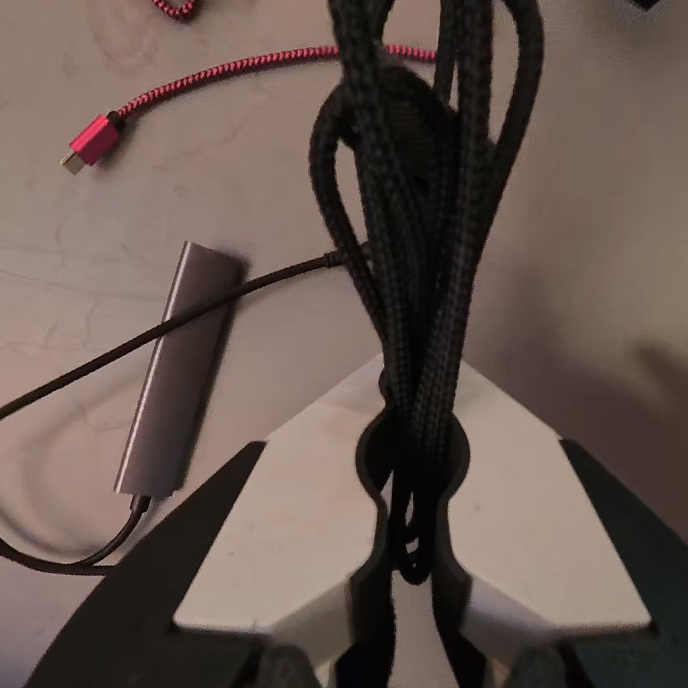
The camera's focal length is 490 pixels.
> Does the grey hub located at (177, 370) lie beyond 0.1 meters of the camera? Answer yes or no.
yes
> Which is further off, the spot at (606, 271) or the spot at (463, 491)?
the spot at (606, 271)
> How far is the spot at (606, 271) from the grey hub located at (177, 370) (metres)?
about 0.188 meters
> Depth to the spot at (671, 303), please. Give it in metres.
about 0.203 meters
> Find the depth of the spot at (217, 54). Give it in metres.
about 0.223 meters
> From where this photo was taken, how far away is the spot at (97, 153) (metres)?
about 0.219 meters
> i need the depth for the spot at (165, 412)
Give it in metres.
about 0.212 meters
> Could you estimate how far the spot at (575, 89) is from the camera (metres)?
about 0.209 meters
